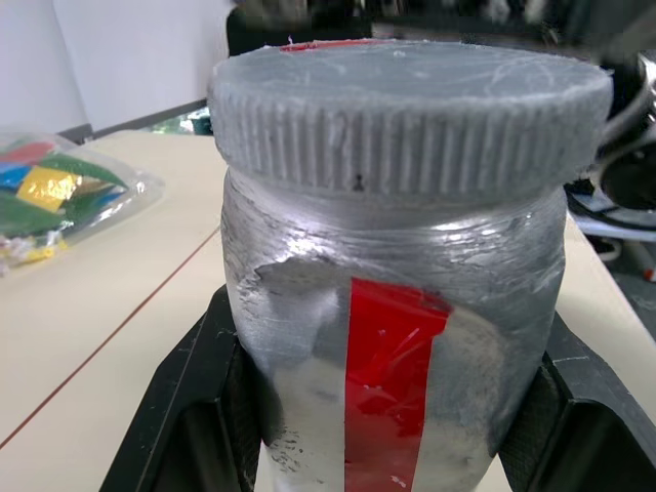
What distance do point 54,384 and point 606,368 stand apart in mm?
249

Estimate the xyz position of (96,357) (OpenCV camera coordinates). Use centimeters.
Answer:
(-13.3, 6.3, 23.1)

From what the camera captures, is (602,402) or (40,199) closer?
(602,402)

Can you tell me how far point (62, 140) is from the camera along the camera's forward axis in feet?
1.46

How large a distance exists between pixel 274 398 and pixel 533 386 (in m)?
0.04

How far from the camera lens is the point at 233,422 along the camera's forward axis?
0.200 feet

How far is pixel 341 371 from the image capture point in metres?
0.06

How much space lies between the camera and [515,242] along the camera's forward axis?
0.175ft

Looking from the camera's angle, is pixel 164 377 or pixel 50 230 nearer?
pixel 164 377

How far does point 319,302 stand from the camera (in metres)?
0.05

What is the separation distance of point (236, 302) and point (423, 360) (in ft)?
0.09

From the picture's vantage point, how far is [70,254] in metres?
0.34

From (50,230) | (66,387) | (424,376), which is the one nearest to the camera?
(424,376)

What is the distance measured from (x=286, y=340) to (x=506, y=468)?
0.04 metres

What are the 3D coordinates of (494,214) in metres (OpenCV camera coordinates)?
(0.021, -0.004, 0.052)

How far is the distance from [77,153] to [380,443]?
0.47 meters

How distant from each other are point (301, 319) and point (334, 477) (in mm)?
32

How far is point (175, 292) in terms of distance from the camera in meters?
0.29

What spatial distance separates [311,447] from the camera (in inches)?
2.56

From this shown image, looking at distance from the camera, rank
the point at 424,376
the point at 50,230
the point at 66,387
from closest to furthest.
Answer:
the point at 424,376, the point at 66,387, the point at 50,230

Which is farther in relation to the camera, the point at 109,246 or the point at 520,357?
the point at 109,246

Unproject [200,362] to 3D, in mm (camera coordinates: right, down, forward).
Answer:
(-20, 18, 62)

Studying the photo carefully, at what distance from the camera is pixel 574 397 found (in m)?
0.06
